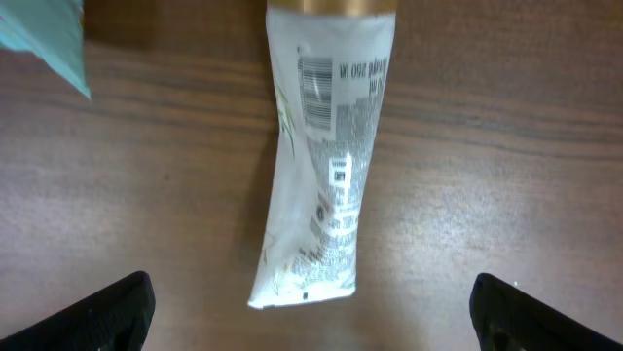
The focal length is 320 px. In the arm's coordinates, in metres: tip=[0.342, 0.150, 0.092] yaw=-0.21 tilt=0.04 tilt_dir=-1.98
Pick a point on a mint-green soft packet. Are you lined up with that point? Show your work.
Mint-green soft packet: pixel (40, 22)
Where the gripper would land: (311, 157)
Gap right in the image ≈ -0.106 m
Gap up in the image ≈ 0.071 m
Image right, in the arm's axes = (cos(yaw), sin(yaw)) = (cos(-0.21), sin(-0.21)) = (0.978, -0.208)
Image up, in the arm's axes = (-sin(yaw), cos(yaw)) = (0.208, 0.978)
Move = gap right * image right + gap up * image up = -0.106 * (0.978, -0.208) + 0.071 * (0.208, 0.978) = (-0.089, 0.091) m
Target = tip + move = (0.342, 0.150) + (-0.089, 0.091) = (0.253, 0.241) m
Distance to move = sqrt((-0.089)^2 + 0.091^2) = 0.127 m
Lined up (within 0.02 m)? 0.127 >= 0.02, so no
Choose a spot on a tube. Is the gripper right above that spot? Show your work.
Tube: pixel (329, 34)
Where the gripper would land: (311, 157)
Gap right in the image ≈ 0.006 m
Gap up in the image ≈ 0.069 m
Image right, in the arm's axes = (cos(yaw), sin(yaw)) = (cos(-0.21), sin(-0.21)) = (0.978, -0.208)
Image up, in the arm's axes = (-sin(yaw), cos(yaw)) = (0.208, 0.978)
Move = gap right * image right + gap up * image up = 0.006 * (0.978, -0.208) + 0.069 * (0.208, 0.978) = (0.020, 0.066) m
Target = tip + move = (0.342, 0.150) + (0.020, 0.066) = (0.362, 0.216) m
Distance to move = sqrt(0.020^2 + 0.066^2) = 0.069 m
Lined up (within 0.02 m)? 0.069 >= 0.02, so no
